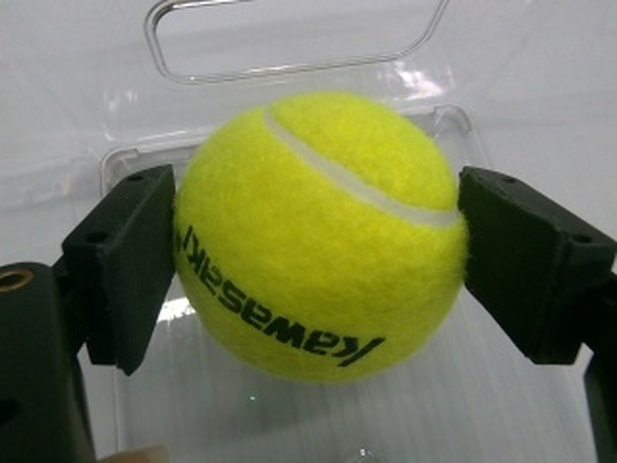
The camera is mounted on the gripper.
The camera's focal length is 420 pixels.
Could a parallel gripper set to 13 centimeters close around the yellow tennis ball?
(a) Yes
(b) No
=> (a)
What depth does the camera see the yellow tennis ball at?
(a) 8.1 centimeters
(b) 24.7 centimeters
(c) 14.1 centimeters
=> (a)
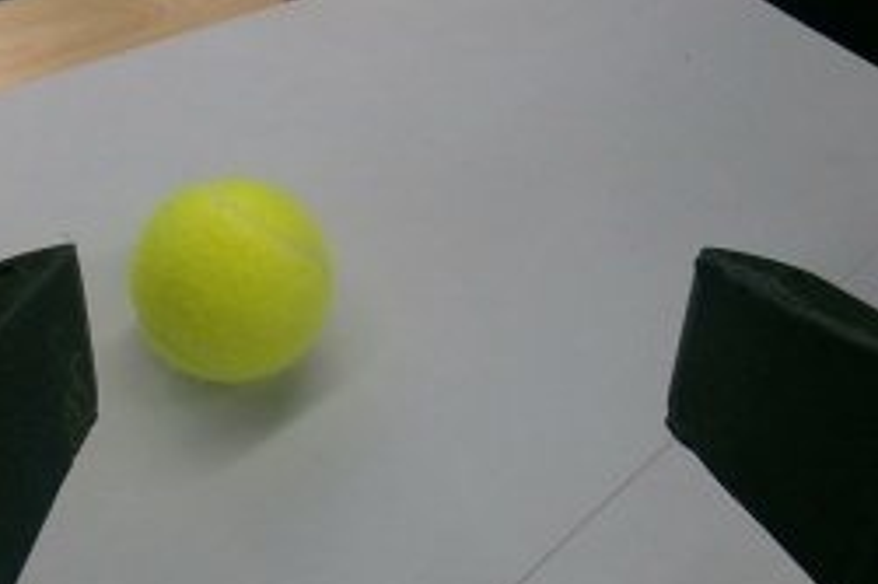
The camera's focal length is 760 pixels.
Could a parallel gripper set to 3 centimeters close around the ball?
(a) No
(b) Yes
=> (a)
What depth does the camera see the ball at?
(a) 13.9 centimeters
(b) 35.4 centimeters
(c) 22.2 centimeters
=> (c)
